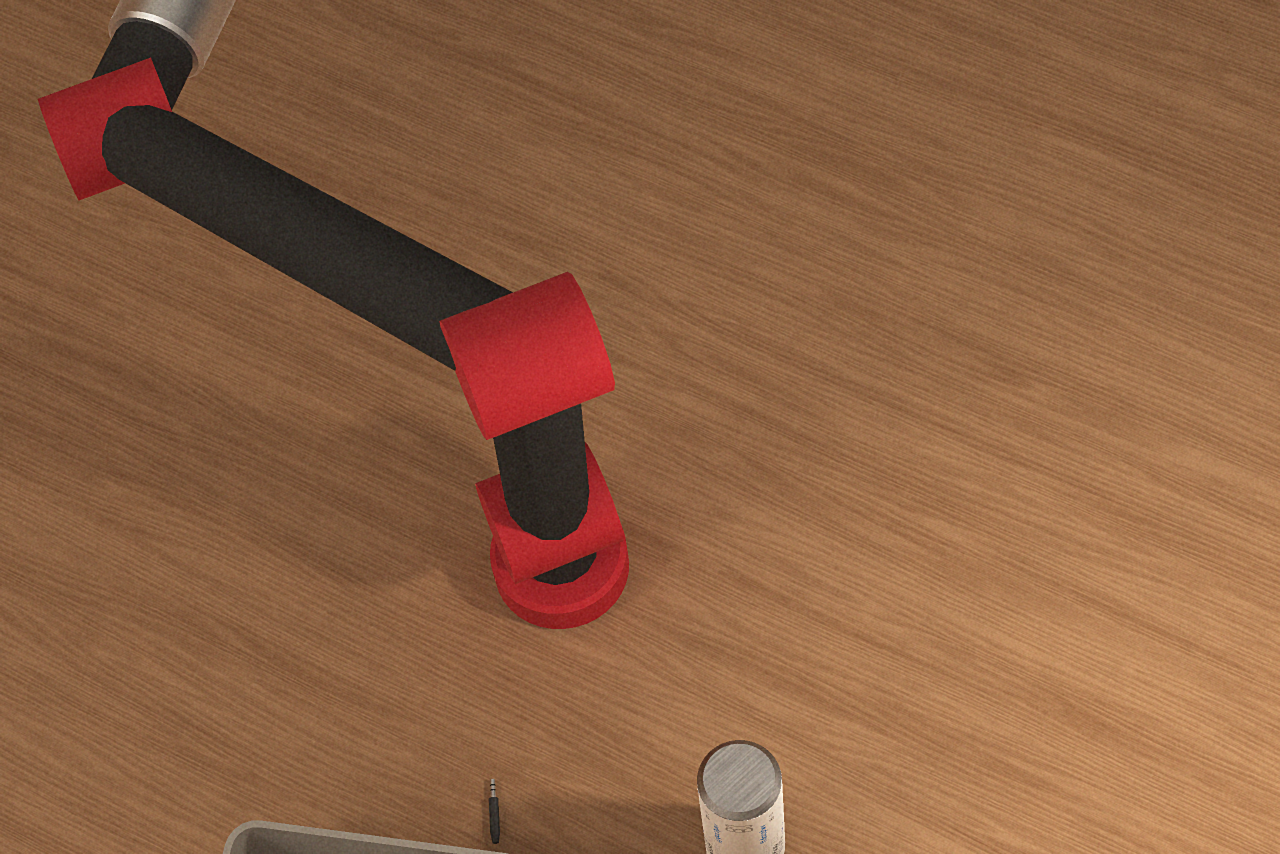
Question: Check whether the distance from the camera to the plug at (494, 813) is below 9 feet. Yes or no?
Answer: Yes

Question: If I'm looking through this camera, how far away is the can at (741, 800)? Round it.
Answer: Its depth is about 5 feet.

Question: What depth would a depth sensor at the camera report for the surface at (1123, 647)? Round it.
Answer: That's 6 feet.

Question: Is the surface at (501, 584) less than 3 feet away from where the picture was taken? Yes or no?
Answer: No

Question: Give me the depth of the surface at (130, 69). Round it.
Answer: Close to 6 feet.

